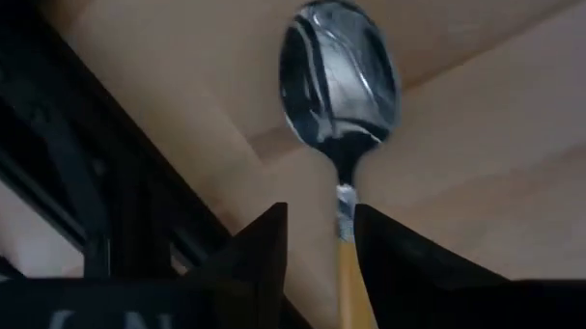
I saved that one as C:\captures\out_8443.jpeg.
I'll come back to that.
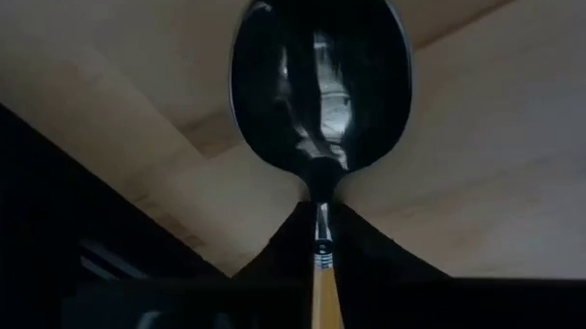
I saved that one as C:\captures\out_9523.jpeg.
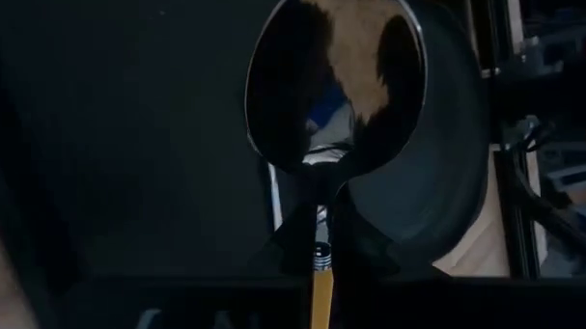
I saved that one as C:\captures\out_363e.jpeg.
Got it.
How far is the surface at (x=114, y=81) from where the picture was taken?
0.167 meters
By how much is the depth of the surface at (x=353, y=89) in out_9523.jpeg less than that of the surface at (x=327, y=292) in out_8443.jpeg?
0.093 meters
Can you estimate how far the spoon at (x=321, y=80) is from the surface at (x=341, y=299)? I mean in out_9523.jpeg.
0.060 meters
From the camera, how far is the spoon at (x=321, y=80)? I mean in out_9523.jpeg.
0.083 meters
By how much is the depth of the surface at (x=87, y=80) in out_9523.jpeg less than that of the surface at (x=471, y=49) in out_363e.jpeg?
0.259 meters
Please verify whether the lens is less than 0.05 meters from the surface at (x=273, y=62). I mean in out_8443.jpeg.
No
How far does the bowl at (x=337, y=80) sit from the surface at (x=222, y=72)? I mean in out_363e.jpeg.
0.116 meters
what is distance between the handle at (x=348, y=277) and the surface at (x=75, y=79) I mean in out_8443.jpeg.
0.146 meters
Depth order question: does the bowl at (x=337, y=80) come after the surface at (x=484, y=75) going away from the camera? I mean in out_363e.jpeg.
No
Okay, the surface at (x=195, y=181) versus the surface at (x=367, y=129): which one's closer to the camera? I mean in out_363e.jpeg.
The surface at (x=367, y=129)
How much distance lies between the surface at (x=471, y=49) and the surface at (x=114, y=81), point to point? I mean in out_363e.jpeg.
0.354 meters
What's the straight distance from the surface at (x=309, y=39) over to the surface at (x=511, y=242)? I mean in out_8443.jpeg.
0.126 meters
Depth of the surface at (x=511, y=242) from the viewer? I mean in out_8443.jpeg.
0.138 meters
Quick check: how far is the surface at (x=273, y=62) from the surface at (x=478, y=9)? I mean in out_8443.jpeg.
0.068 meters
